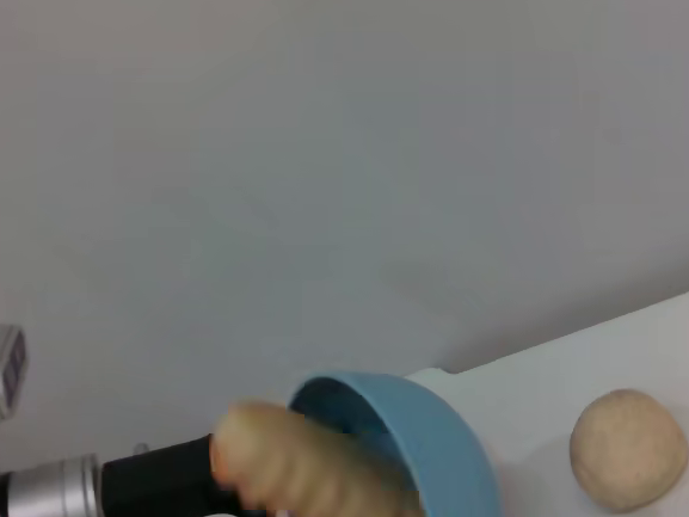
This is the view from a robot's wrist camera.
Judging by eye, the small beige ball at (628, 449) is 14.1 in from the camera.
Of the two, the surface at (648, 327) and the surface at (137, 153), the farther is the surface at (137, 153).
From the viewpoint of this photo, the surface at (669, 217) is 18.4 in away.
Judging by eye, the surface at (343, 346) is 27.2 in from the camera.
